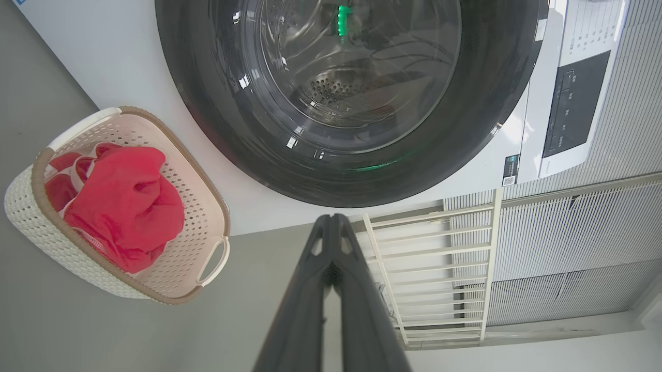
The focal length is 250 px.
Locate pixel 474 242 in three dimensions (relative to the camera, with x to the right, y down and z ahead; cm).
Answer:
(98.0, 30.2, 171.9)

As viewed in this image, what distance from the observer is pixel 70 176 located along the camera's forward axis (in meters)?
0.35

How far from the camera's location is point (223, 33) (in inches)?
13.61

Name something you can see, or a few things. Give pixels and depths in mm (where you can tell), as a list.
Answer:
- door (207,103): 382 mm
- ribbed wall (568,232): 1674 mm
- basket (30,227)
- white railing (434,268): 1870 mm

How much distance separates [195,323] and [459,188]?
2.167 ft

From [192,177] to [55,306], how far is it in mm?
282

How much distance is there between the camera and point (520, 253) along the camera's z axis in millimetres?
1827

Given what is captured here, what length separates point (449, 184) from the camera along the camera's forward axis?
46.3cm

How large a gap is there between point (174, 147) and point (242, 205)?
17.1 centimetres

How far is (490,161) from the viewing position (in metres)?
0.42

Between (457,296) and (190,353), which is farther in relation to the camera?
(457,296)

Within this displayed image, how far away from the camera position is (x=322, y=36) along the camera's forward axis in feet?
1.29

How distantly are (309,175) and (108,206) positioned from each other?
29.9 centimetres

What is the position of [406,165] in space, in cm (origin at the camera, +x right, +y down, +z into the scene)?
(13.5, -6.0, 45.3)

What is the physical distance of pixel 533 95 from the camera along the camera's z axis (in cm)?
35.8

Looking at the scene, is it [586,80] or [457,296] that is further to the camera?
[457,296]

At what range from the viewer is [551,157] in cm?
40.8

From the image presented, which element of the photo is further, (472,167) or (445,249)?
(445,249)
